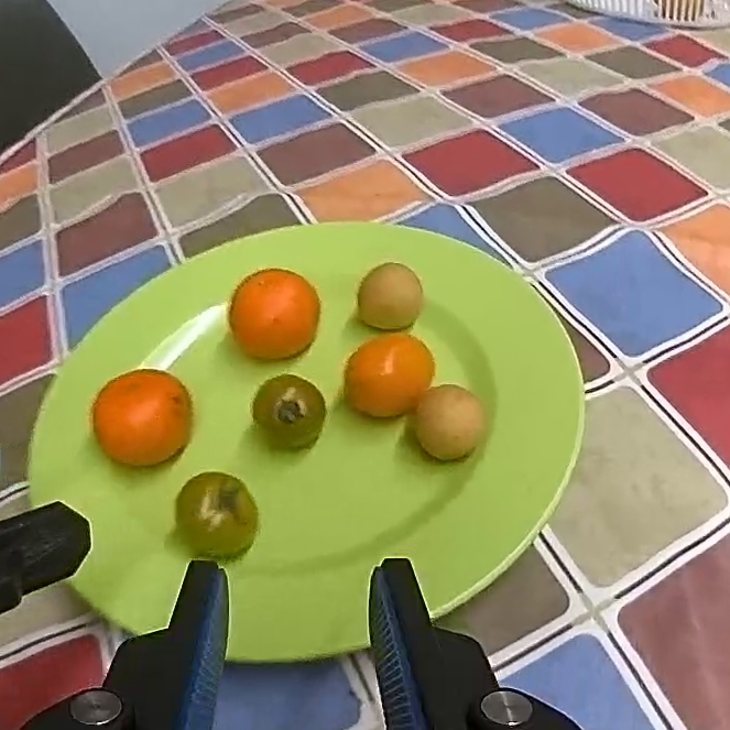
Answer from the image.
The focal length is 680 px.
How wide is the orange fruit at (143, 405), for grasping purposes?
about 0.039 m
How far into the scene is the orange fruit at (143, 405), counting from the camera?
about 0.252 m
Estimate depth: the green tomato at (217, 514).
about 0.218 m
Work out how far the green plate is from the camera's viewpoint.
about 0.241 m
